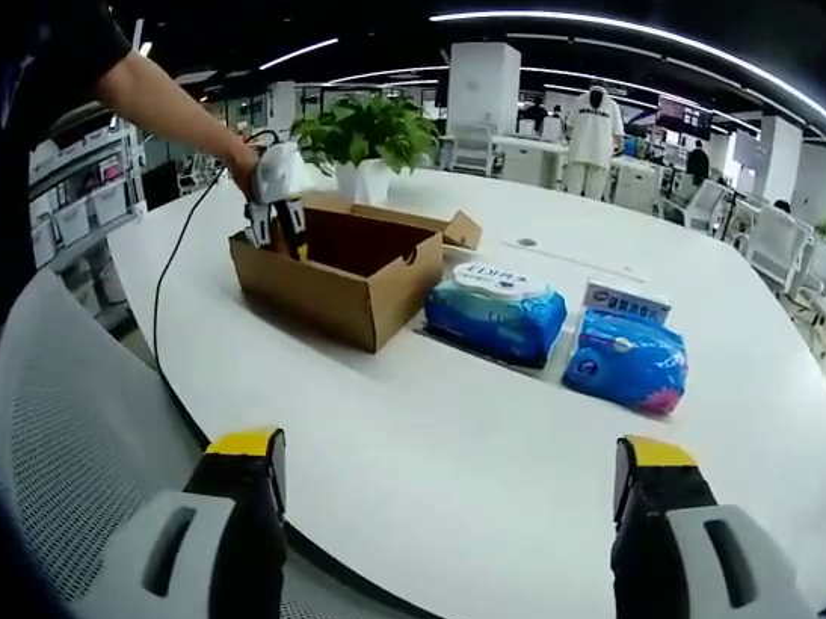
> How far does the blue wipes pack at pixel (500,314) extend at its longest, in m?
0.148
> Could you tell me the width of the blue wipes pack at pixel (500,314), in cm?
9.7
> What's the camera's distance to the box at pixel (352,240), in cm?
47.9
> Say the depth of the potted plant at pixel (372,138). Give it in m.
0.691
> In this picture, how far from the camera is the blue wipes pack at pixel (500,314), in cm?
32.8
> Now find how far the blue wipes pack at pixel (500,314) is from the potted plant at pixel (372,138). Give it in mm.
587
